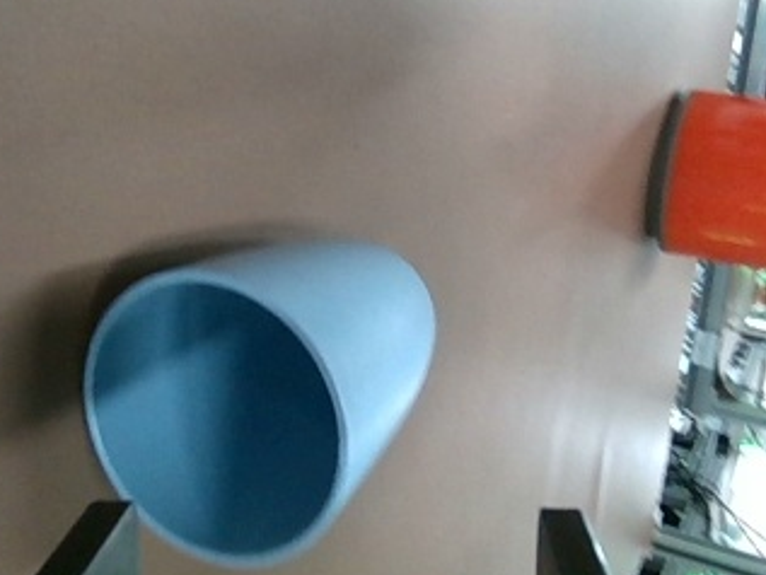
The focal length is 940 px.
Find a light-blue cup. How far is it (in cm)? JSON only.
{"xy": [252, 382], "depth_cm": 31.0}
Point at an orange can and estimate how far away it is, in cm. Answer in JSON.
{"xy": [762, 179], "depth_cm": 88.4}
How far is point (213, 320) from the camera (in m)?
0.294
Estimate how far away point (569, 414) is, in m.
0.820
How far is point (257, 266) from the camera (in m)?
0.259
